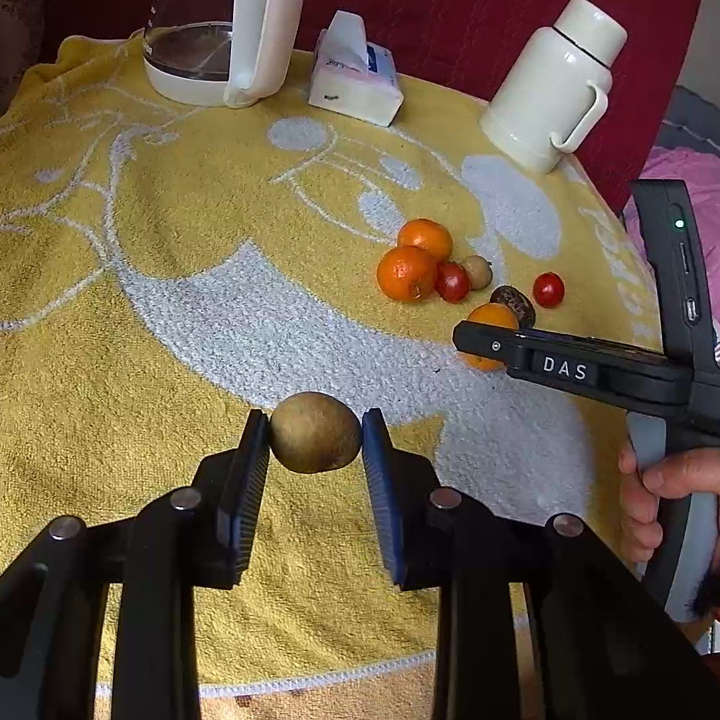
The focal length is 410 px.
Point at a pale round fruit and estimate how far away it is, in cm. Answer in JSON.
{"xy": [479, 272], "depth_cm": 29.1}
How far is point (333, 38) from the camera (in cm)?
38.7
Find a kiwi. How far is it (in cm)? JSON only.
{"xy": [317, 431], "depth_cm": 11.7}
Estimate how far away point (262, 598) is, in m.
0.16
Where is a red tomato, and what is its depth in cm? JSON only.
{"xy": [549, 290], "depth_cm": 30.8}
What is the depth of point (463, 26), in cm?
73.2
